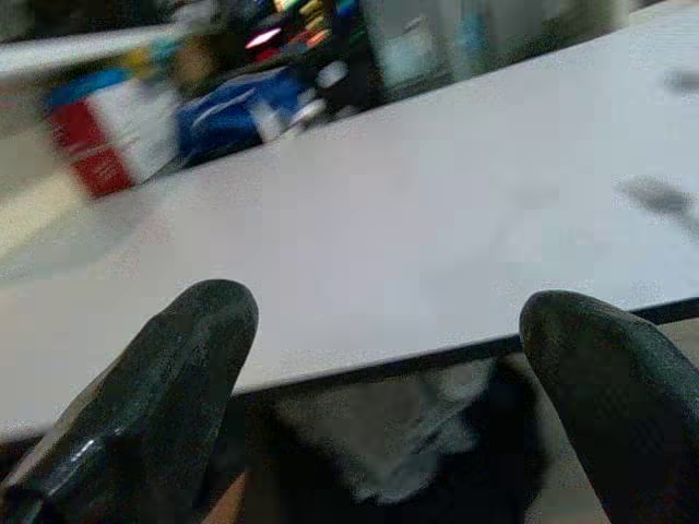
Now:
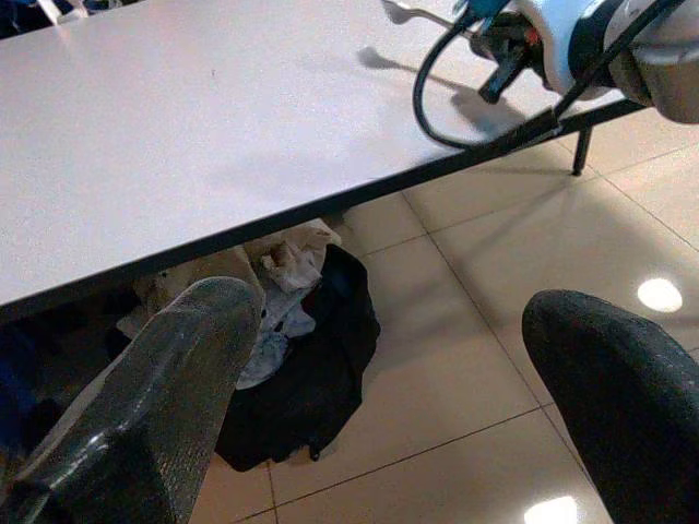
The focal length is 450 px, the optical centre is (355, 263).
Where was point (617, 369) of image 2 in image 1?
on the gripper
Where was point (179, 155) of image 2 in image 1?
[368, 264]
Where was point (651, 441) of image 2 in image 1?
on the gripper
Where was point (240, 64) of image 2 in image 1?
[430, 175]
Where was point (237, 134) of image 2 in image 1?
[427, 246]
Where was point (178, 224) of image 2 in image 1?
[364, 339]
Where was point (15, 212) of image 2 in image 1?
hidden
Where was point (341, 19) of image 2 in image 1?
[536, 129]
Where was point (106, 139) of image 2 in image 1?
[301, 242]
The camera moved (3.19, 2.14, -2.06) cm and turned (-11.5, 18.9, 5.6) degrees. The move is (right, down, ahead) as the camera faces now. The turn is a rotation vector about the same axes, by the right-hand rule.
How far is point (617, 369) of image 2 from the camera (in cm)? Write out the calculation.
In image 1: it moves with the camera, so can't triangulate
Depth by eye ≈ 7.1 cm
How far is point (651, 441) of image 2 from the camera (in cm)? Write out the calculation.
In image 1: it moves with the camera, so can't triangulate
Depth by eye ≈ 6.4 cm
